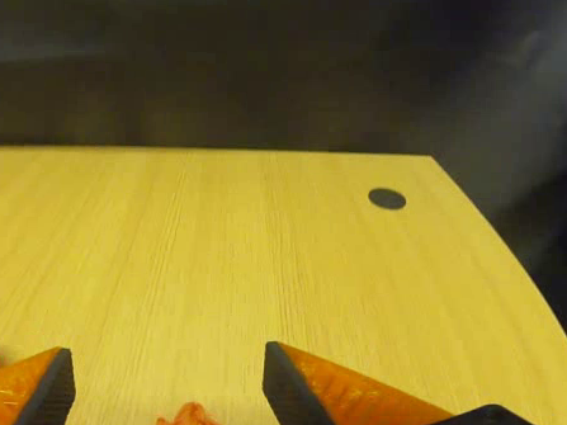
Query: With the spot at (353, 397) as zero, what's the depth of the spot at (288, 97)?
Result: Roughly 45.8 cm.
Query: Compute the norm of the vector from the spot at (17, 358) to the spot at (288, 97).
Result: Roughly 50.7 cm.
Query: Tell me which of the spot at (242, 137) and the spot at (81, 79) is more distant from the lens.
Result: The spot at (242, 137).
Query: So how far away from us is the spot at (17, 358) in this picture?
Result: Roughly 26.7 cm.
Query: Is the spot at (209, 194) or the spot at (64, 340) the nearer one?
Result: The spot at (64, 340).
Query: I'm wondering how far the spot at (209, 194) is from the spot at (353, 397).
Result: Roughly 44.0 cm.
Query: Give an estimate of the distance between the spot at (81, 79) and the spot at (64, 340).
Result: Roughly 41.0 cm.
